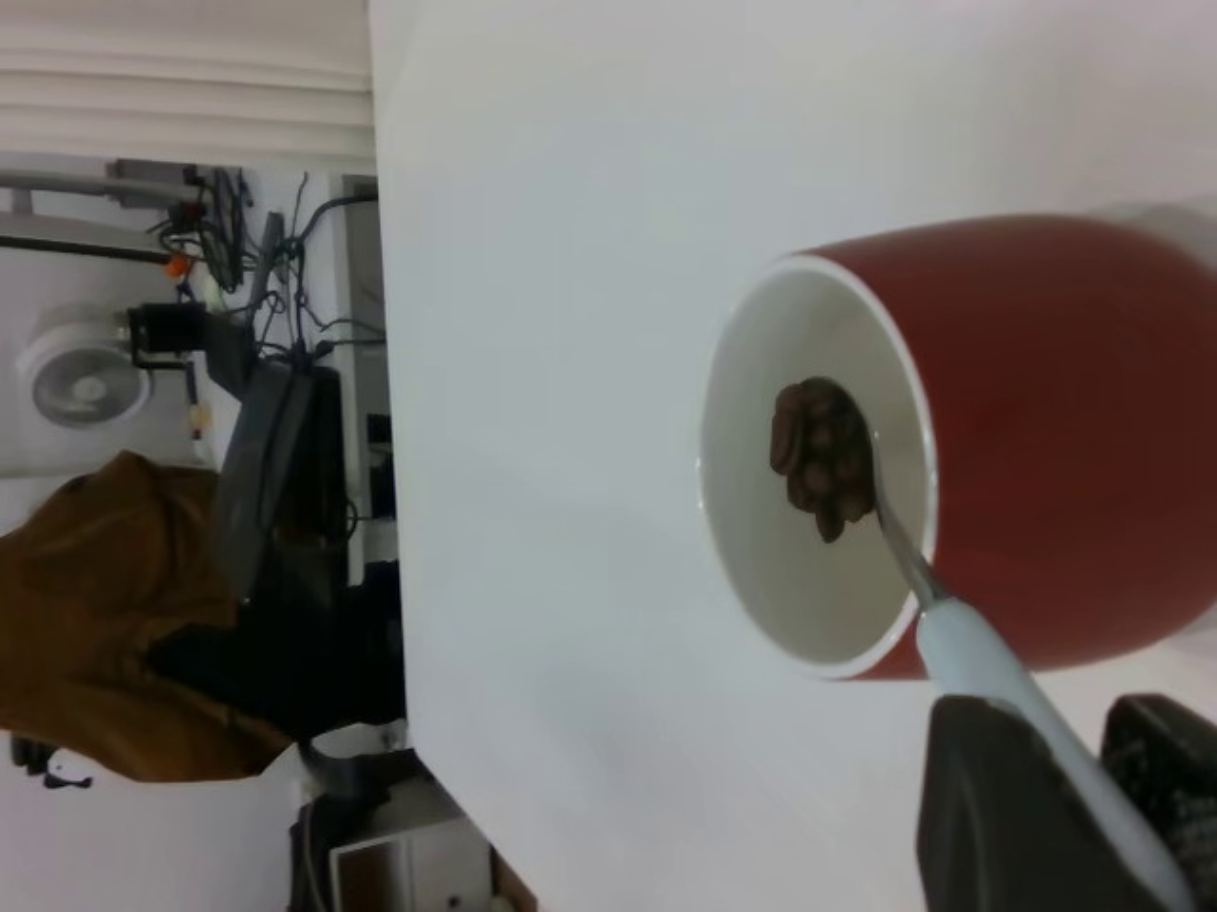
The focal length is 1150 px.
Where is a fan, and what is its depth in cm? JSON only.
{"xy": [82, 380], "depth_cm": 236.3}
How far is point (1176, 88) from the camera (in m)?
0.237
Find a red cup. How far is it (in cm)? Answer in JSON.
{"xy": [1023, 356], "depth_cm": 19.5}
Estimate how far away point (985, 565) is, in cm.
18.9
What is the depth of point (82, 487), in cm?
198.6
